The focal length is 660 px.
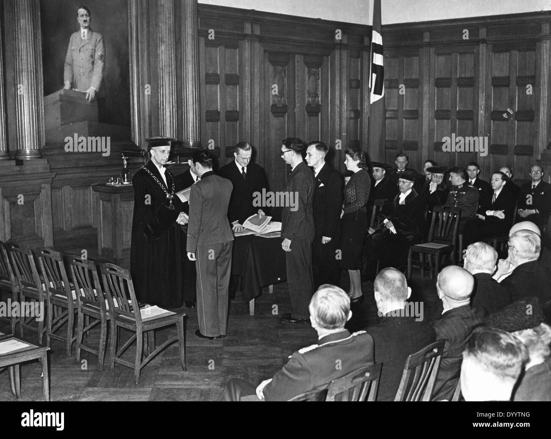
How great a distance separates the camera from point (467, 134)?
11.1 metres

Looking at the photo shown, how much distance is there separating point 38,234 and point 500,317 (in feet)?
19.1

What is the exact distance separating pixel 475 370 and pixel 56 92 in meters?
6.92

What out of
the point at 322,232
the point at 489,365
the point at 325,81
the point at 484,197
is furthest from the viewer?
the point at 325,81

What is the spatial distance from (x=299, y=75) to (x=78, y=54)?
12.6 ft

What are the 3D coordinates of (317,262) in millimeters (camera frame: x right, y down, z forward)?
(416, 422, 6465)

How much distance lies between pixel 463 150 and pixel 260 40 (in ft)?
12.8

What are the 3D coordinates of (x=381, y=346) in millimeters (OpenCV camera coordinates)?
(546, 655, 3385)

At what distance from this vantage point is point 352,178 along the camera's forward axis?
665 cm

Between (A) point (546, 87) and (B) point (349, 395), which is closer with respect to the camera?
(B) point (349, 395)

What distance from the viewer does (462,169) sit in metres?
8.86

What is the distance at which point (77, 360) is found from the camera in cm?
533

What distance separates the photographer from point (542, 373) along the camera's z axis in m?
3.03

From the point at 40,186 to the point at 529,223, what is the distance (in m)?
5.34

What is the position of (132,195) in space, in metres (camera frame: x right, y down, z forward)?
(-1.71, -0.29, 7.83)

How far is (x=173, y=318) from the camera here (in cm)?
503

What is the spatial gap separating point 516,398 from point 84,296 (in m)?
3.54

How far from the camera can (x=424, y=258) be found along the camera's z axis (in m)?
8.75

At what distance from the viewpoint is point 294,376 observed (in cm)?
308

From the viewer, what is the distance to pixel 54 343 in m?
5.79
